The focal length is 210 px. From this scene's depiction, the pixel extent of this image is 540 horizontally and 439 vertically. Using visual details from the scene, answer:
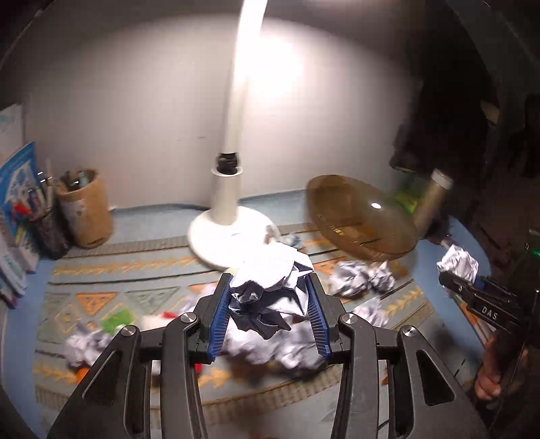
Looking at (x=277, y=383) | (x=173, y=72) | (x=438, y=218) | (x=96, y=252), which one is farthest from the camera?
(x=438, y=218)

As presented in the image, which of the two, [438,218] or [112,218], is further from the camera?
[438,218]

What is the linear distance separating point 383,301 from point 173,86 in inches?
20.03

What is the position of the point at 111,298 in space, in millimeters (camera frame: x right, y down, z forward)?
(-226, 105, 223)

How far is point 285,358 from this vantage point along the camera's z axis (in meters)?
0.19

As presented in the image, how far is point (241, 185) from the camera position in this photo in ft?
1.42

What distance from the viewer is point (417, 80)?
1.168 feet

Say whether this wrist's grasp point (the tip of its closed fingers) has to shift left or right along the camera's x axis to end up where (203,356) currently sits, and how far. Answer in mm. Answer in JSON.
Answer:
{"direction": "left", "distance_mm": 23}

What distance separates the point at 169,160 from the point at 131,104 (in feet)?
0.44

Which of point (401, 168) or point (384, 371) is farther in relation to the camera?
point (401, 168)

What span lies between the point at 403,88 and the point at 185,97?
0.53 m

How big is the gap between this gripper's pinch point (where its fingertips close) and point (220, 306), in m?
0.05

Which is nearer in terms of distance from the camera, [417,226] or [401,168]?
[401,168]

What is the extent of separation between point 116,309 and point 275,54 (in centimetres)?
48.1

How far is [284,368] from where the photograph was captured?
0.20 metres

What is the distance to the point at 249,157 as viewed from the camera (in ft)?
1.31

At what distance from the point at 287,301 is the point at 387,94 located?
54.2 centimetres

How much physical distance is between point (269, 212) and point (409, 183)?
562 mm

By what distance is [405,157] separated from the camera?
1.272ft

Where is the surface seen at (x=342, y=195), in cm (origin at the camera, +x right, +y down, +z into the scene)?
(18.5, -7.5, 49.0)

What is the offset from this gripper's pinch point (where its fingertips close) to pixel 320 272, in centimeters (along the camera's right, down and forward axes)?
(8.9, 4.4, 20.4)

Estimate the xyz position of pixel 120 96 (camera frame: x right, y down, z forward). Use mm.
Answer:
(-251, -221, 234)

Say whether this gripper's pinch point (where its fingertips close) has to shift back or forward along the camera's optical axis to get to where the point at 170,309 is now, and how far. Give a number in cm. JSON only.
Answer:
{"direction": "forward", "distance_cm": 10.8}

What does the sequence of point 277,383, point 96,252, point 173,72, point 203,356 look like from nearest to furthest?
point 203,356
point 277,383
point 173,72
point 96,252

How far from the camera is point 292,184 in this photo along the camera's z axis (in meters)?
0.47

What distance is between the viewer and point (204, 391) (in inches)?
6.53

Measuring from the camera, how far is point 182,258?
31.0 cm
